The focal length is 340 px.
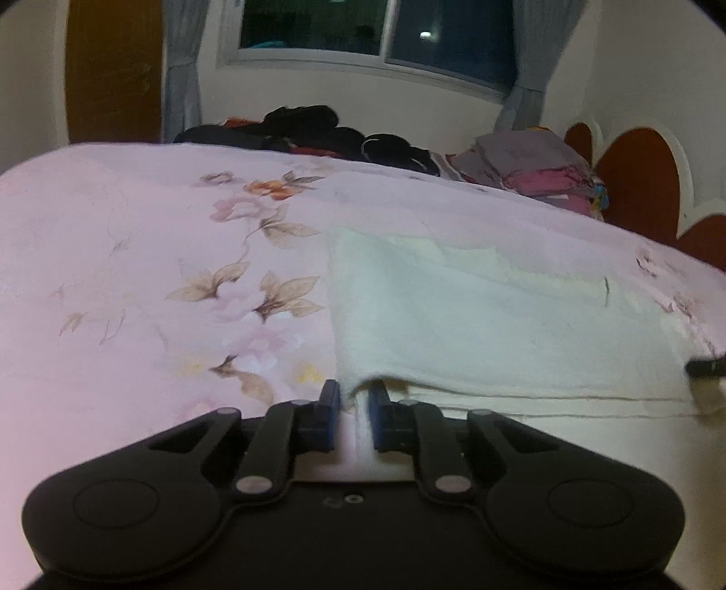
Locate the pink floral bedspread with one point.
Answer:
[135, 272]

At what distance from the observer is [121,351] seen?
0.15 m

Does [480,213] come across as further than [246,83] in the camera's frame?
No

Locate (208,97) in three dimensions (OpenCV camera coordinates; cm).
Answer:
(-79.7, -110.6, 143.9)

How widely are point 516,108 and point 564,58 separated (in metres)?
0.51

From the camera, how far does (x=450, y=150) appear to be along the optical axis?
1.70m

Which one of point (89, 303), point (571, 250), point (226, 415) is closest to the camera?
point (226, 415)

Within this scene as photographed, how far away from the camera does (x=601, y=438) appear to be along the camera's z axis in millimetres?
145

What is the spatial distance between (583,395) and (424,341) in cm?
11.5

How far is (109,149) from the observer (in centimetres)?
39.0

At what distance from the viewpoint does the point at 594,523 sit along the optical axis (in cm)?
3.8

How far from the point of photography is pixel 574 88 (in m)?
1.34

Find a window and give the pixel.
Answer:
[376,41]

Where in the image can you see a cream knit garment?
(477, 317)

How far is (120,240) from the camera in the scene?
0.22 metres

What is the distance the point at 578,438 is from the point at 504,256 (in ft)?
0.61

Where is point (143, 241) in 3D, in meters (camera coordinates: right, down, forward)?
(-0.169, -0.048, 0.225)

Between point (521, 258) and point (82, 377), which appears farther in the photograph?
point (521, 258)

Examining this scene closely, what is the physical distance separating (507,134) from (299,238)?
5.322ft

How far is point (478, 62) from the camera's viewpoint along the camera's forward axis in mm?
1397
